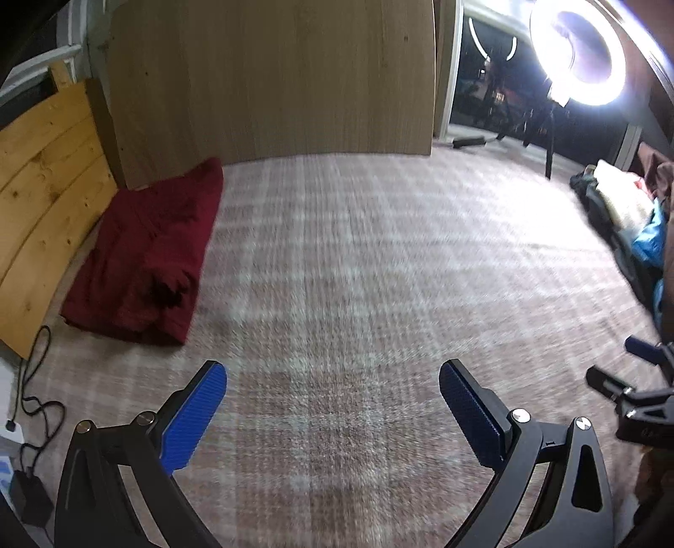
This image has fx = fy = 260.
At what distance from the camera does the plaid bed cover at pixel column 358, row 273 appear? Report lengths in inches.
7.7
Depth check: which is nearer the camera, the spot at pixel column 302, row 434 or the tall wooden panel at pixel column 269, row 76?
spot at pixel column 302, row 434
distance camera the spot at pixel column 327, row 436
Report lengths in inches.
4.9
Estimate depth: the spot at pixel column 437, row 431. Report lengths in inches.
4.9
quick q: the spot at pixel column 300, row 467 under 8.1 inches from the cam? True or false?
True.
